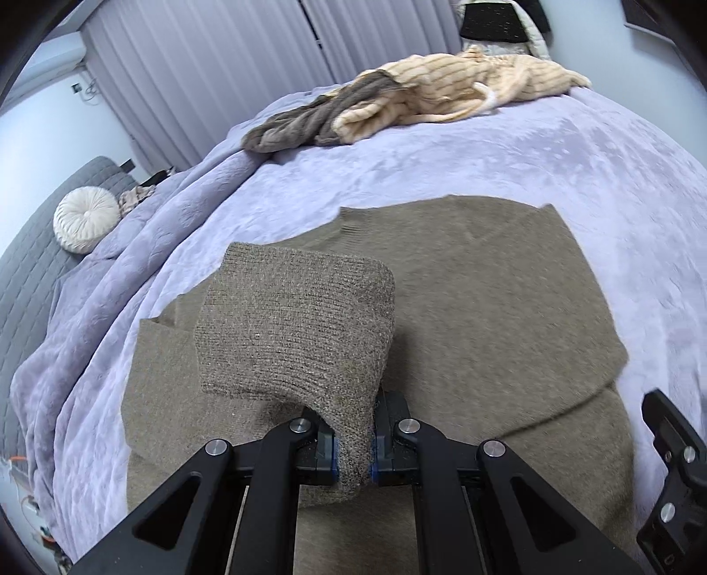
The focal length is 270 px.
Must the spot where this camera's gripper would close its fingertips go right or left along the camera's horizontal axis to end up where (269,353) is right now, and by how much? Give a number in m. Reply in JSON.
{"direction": "left", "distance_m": 0.032}

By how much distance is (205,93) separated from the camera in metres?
1.175

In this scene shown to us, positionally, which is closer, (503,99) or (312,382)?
(312,382)

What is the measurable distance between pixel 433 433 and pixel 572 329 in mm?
120

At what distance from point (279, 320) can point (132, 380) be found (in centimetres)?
27.2

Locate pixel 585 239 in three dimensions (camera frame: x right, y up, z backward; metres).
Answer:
(0.201, 0.055, -0.171)

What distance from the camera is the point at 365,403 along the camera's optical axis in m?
0.088

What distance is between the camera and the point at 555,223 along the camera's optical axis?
17.4 centimetres

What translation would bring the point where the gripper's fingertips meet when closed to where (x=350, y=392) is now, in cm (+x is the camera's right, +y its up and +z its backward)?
(-0.2, 0.4, 4.2)

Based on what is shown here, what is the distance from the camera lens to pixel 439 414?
135 mm

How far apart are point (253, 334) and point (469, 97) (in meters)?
0.556

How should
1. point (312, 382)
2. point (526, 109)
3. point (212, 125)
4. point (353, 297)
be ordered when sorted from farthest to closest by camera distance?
point (212, 125) → point (526, 109) → point (353, 297) → point (312, 382)

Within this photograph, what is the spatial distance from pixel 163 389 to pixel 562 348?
32.8cm

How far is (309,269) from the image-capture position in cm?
12.1

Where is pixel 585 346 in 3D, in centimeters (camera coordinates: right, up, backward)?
(13.2, -2.5, -11.4)

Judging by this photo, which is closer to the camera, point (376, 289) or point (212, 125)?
point (376, 289)

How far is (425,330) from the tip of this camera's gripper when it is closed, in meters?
0.062

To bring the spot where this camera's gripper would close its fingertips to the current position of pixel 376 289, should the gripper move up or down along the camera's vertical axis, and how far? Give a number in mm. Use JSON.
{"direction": "up", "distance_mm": 41}

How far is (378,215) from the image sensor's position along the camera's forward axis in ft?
0.839

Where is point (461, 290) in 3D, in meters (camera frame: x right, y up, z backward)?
(0.074, 0.008, -0.180)

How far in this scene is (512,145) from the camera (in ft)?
0.873

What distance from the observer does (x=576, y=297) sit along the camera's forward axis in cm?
13.6

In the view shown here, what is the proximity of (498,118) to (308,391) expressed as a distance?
475 millimetres

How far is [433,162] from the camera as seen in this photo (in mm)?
283

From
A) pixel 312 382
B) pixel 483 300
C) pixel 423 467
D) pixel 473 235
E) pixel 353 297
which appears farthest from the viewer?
pixel 473 235

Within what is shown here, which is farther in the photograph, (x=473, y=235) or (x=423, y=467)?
(x=473, y=235)

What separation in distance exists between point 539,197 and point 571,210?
0.121ft
